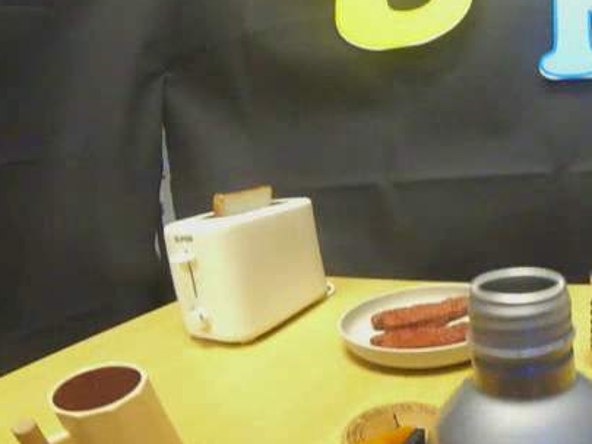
Query: Answer this for the image: the spot at pixel <200, 158> closer to the camera than the spot at pixel <275, 177>? Reply YES or NO.
Result: NO
Query: Please report the distance between the lens and the spot at pixel <281, 89>. Tell me briefly.
Result: Close to 978 mm.
Query: Please identify which of the spot at pixel <341, 305> and the spot at pixel <531, 333> is nearest the camera. Tell me briefly.
Result: Looks like the spot at pixel <531, 333>.
Query: I'd like to know how much farther the spot at pixel <322, 37> is than the spot at pixel <525, 399> from where the camera is. Tell me briefly.
Result: 801 mm, approximately.
